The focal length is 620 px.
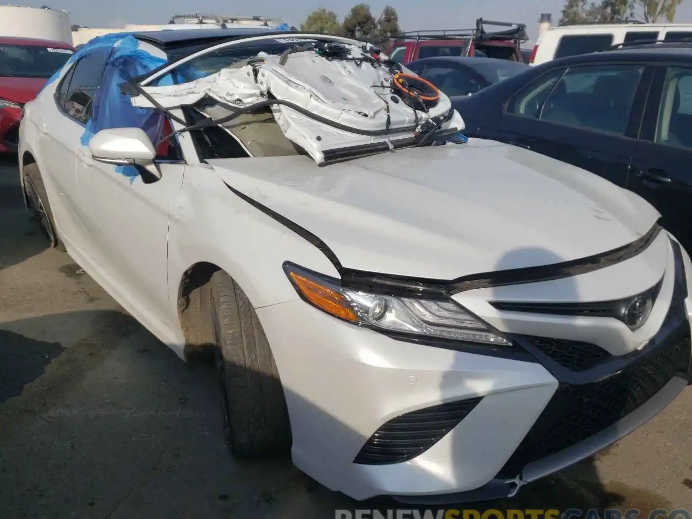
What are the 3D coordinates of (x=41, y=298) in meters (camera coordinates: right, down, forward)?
(-1.92, 0.24, 3.91)

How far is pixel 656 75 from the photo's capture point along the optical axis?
11.6 feet

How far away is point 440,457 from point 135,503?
115 cm

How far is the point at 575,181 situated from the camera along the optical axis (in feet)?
8.70

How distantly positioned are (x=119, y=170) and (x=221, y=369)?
112cm

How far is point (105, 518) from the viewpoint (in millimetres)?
2164

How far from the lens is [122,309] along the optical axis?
12.4 ft

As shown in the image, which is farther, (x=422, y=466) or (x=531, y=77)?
(x=531, y=77)

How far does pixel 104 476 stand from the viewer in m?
2.36

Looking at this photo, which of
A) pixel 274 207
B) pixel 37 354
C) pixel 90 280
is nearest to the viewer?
pixel 274 207

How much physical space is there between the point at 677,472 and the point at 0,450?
8.84 feet

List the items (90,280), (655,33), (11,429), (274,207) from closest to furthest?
1. (274,207)
2. (11,429)
3. (90,280)
4. (655,33)

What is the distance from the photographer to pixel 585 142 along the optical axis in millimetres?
3720

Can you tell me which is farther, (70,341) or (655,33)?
(655,33)

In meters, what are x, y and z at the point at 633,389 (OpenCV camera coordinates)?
(0.94, 0.43, 2.03)

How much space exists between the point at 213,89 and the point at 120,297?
1.21m

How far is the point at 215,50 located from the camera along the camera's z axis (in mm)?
2894

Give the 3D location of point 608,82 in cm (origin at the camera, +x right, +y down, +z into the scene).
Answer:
(161, -109, 381)

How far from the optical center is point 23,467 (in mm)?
2410

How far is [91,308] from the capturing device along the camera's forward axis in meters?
3.80

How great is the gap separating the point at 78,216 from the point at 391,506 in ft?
8.24

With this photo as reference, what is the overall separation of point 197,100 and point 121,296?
1.12m

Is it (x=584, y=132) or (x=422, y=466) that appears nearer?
(x=422, y=466)
